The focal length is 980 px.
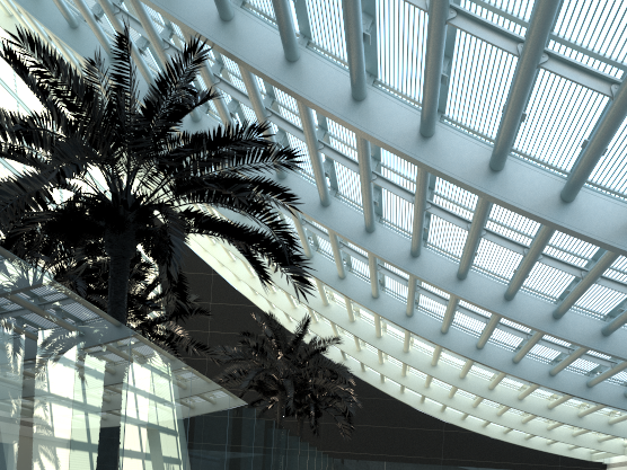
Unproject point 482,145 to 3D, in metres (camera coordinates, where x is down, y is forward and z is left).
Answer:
(-1.07, 12.71, -2.09)

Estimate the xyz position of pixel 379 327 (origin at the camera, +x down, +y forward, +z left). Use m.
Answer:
(2.60, 28.74, -1.89)

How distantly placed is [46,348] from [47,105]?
6.38m

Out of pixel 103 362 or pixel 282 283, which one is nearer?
pixel 103 362

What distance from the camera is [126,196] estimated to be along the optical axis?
13.1m

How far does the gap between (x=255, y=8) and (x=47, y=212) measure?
3641mm

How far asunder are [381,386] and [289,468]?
62.2ft

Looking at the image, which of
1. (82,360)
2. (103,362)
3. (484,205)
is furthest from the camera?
(484,205)

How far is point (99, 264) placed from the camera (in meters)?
19.6

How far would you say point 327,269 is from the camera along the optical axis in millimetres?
24967

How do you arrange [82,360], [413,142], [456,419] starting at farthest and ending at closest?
[456,419] → [413,142] → [82,360]

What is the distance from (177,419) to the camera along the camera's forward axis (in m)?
11.5

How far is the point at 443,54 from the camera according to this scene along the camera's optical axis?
10.7 meters

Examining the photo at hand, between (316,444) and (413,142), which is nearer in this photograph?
(413,142)

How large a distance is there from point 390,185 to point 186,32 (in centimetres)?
368

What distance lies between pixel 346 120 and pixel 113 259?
3.48m

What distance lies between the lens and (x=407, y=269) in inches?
732

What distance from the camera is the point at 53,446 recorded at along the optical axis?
741 cm

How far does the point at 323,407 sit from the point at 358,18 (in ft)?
97.5

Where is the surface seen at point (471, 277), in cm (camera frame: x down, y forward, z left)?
(76, 1847, -293)

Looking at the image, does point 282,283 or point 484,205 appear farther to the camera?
point 282,283

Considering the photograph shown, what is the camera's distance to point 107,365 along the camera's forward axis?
346 inches

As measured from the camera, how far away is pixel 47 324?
736 centimetres
